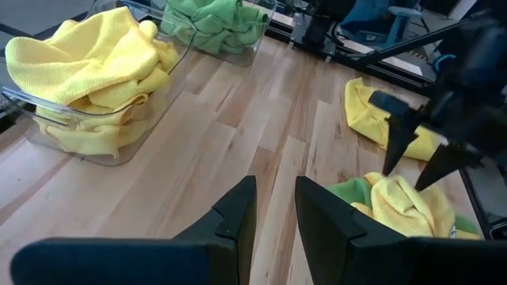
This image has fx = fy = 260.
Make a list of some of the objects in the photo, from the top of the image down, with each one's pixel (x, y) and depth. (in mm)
1. green cloth: [228, 26], 531 mm
2. clear plastic bin: [245, 56], 596 mm
3. yellow cloth: [108, 64], 304 mm
4. clear plastic bin: [111, 138], 301 mm
5. green cloth: [355, 190], 400 mm
6. yellow cloth: [396, 204], 343 mm

